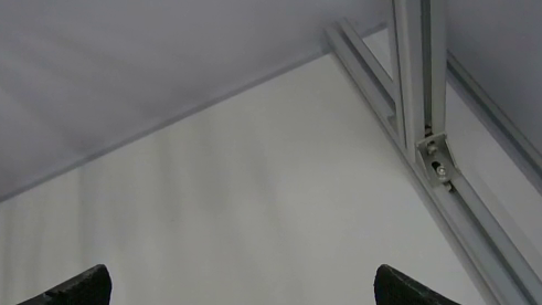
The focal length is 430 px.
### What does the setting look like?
It is a plain white surface with pale grey walls or panels around it and metal framing at one side.

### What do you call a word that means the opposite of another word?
An antonym

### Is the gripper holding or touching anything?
No, it doesn't appear to be holding or touching anything.

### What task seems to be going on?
No clear task can be made out, as the open gripper is just over an empty white surface.

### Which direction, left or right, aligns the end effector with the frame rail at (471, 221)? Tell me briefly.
Right, no doubt.

